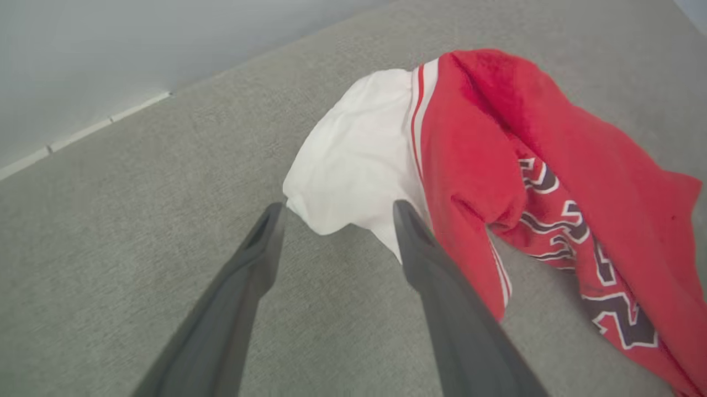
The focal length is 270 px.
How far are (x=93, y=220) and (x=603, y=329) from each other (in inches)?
13.62

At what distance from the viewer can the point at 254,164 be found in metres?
0.19

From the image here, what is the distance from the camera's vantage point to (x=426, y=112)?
0.614 ft

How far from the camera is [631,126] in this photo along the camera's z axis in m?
0.24

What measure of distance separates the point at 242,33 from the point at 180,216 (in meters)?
0.27

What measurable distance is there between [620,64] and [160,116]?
0.43m

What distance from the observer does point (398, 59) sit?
229 mm

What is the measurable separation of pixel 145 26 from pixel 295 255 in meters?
0.30

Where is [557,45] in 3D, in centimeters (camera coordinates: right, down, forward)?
(20.4, -14.5, 25.9)

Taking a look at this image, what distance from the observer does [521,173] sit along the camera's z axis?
0.16 m

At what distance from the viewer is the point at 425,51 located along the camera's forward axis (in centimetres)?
23.5

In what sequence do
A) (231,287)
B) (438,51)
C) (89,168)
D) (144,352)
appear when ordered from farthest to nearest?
(438,51) > (89,168) > (144,352) > (231,287)

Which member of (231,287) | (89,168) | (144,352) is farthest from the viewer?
(89,168)

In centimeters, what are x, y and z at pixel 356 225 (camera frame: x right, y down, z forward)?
(0.3, 2.4, 18.4)

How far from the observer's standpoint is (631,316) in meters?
0.17

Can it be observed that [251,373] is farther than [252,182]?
No

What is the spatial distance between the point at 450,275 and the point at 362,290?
0.11 m

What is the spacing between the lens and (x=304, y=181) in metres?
0.18

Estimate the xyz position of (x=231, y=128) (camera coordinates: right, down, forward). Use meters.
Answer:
(-0.087, -0.045, 0.195)

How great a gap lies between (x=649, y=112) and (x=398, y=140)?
275 millimetres

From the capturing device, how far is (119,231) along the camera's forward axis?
16.6 cm

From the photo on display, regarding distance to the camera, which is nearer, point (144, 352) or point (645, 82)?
point (144, 352)

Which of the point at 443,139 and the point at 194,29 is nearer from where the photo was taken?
the point at 443,139
